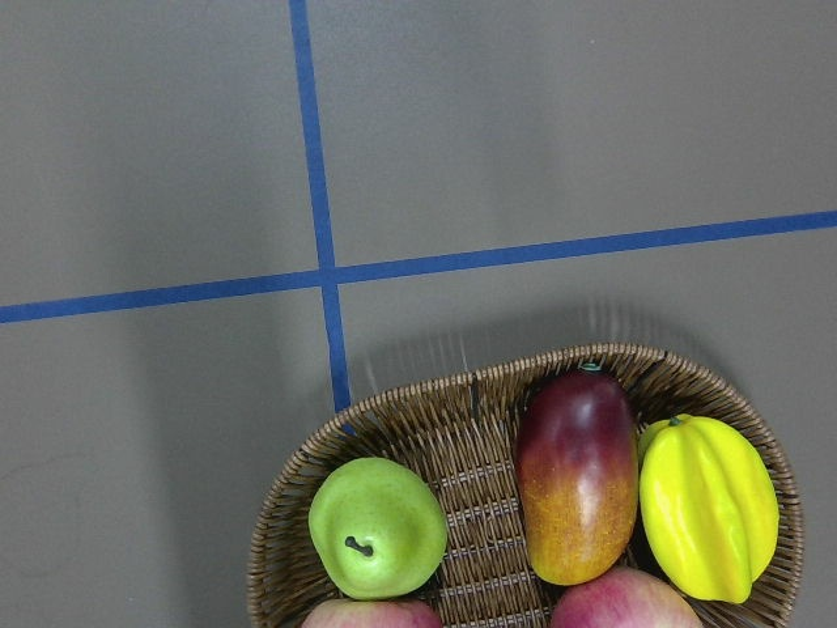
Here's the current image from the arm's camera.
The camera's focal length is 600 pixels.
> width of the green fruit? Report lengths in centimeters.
around 6.8 centimeters
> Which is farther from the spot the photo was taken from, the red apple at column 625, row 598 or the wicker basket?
the wicker basket
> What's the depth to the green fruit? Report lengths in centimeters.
around 29.9 centimeters
